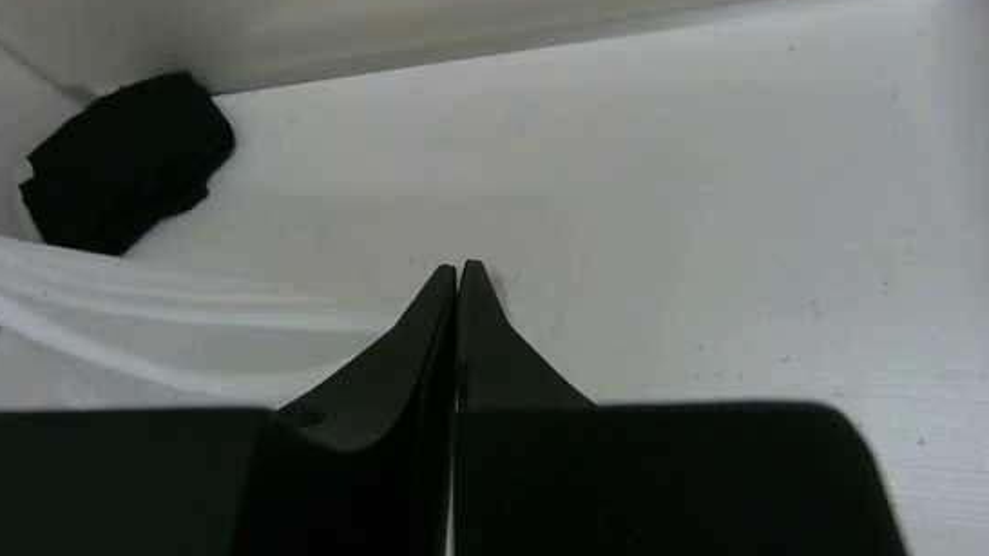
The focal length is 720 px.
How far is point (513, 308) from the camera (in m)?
0.532
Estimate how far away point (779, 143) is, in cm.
51.8
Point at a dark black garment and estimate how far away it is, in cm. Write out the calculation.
Location: (129, 163)
Edges: (36, 225), (215, 107)
Apparent size = sqrt((215 - 36)**2 + (225 - 107)**2) = 214 px
True size ~ 21.9 cm
Depth = focal length * true size / apparent size = 720 * 21.9 / 214 = 73.7 cm
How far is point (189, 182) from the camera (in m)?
0.705
